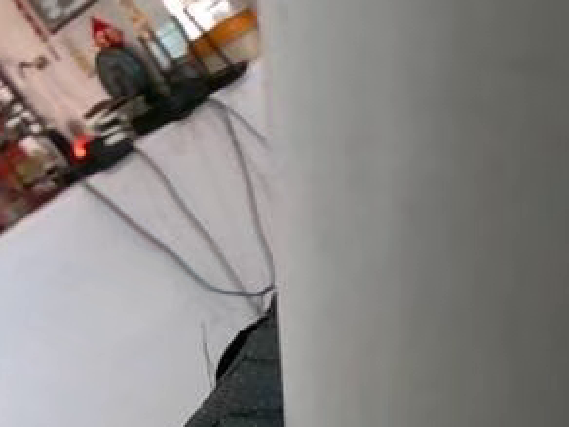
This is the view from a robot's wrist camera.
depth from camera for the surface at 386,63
~4.6cm

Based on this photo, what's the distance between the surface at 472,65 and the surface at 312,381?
~2.5cm

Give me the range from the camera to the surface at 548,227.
~4.5cm

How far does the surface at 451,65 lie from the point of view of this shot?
~4.4cm

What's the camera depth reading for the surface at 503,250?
~4.6cm

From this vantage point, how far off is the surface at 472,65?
~4.3cm

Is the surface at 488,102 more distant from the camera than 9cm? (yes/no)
No

